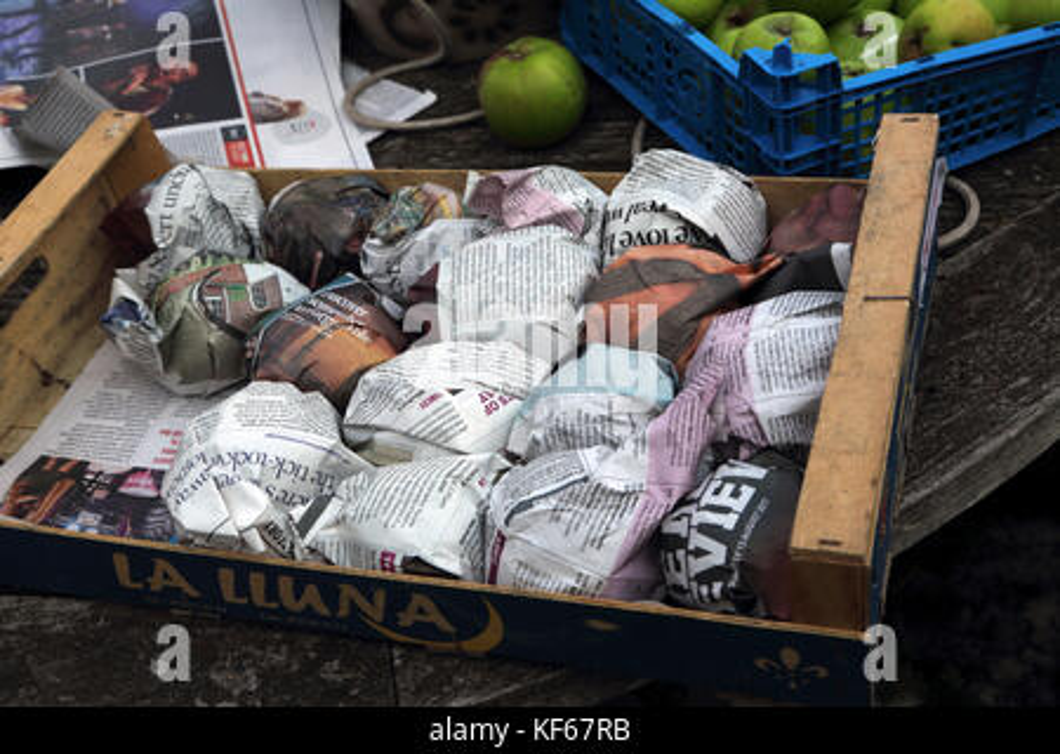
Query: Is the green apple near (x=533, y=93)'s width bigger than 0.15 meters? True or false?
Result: false
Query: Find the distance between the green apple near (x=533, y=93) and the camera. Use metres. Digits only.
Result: 1.24
